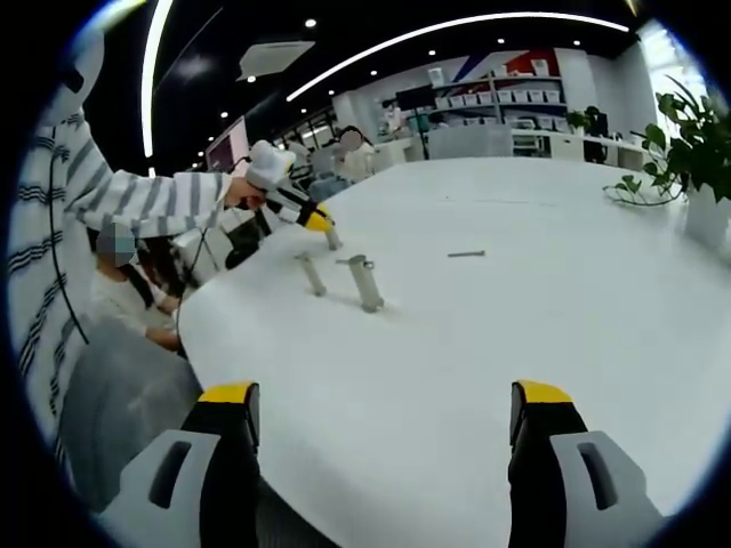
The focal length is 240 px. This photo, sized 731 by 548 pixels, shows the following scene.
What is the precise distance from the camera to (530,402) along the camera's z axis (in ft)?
0.190

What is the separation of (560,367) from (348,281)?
281 mm

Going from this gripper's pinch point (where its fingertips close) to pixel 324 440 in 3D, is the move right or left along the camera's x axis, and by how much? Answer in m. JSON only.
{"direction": "left", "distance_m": 0.046}

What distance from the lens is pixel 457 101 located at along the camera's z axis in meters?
3.742

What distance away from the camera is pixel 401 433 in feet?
0.498

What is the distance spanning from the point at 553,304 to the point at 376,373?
19.1 cm

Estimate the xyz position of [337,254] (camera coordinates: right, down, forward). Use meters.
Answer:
(-0.072, -0.046, 0.431)

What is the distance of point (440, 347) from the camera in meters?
0.209

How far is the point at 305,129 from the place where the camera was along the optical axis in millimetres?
4972

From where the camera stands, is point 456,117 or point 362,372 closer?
point 362,372

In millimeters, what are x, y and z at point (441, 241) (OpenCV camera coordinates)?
(99, -60, 368)

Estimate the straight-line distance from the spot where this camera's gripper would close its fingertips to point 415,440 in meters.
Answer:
0.060

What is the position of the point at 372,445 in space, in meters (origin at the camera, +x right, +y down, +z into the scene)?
(-0.004, 0.121, 0.148)

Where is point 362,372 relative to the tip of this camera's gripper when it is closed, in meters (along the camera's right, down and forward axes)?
(-0.018, 0.022, 0.083)

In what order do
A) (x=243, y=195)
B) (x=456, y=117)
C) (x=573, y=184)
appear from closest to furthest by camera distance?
(x=243, y=195) < (x=573, y=184) < (x=456, y=117)

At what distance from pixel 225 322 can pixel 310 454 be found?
0.288 meters

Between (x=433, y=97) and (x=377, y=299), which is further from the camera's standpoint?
(x=433, y=97)

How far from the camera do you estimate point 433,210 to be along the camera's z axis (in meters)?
0.486

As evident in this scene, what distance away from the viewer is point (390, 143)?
10.180 ft

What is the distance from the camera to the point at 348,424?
0.168m

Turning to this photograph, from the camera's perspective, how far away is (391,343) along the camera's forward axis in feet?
0.753

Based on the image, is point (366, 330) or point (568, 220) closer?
point (366, 330)

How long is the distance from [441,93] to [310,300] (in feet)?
17.792

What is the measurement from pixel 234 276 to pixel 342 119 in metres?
5.795

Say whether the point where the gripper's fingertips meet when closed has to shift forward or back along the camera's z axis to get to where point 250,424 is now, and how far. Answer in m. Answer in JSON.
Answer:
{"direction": "back", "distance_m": 0.067}

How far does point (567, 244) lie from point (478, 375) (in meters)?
0.248

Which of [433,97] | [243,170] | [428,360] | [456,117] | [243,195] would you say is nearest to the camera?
[428,360]
